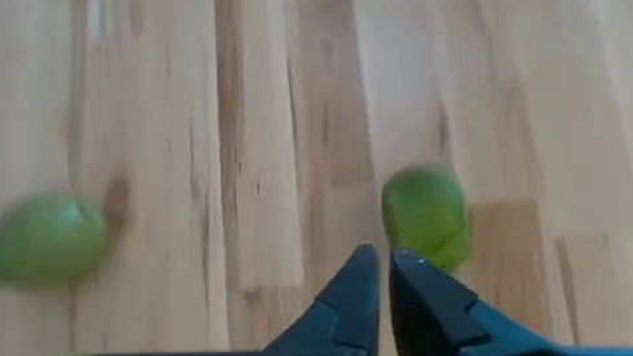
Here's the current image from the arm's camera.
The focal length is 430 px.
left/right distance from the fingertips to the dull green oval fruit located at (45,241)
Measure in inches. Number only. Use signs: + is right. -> -6
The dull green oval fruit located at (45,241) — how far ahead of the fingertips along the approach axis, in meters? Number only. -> 0.09
